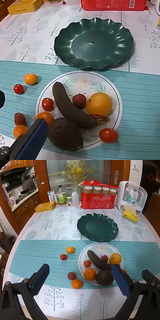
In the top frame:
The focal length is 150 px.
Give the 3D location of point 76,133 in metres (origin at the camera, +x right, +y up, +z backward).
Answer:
(-0.009, -0.097, -0.251)

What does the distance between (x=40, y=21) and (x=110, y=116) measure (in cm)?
50.5

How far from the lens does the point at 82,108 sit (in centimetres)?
32.6

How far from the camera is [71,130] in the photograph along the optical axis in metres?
0.250

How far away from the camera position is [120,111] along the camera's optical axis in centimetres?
30.9

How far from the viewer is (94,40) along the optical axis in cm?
44.9

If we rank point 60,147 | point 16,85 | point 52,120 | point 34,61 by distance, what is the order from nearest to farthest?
point 60,147
point 52,120
point 16,85
point 34,61

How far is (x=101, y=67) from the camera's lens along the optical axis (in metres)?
0.357

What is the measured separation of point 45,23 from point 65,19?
0.291 ft

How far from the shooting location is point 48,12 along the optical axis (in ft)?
2.063

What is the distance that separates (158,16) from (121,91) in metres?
0.427

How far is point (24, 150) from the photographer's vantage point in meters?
0.075

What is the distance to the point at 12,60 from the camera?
0.461 metres

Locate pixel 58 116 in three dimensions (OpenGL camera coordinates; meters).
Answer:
(-0.050, -0.082, -0.324)

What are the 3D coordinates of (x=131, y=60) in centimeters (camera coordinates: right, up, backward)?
(14.4, 5.7, -39.2)

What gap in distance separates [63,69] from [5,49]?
287mm

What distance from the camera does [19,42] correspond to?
0.517 m

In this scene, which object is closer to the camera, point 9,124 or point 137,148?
point 137,148

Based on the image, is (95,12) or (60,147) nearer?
(60,147)

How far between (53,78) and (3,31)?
1.422 ft

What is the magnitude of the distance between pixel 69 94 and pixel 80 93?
2.7cm

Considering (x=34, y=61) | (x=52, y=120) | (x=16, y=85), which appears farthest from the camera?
(x=34, y=61)

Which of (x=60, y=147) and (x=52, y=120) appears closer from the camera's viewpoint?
(x=60, y=147)
